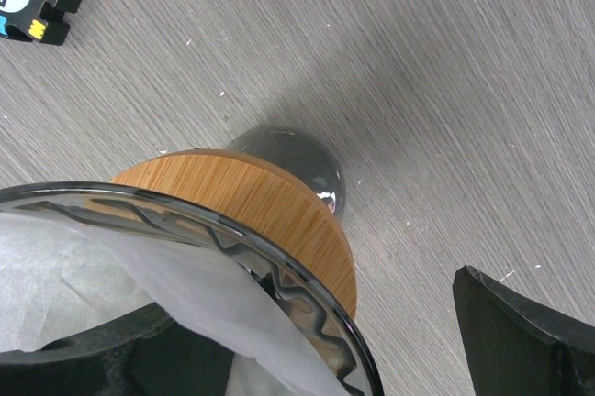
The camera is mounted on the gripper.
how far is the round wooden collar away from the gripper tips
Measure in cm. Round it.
6 cm
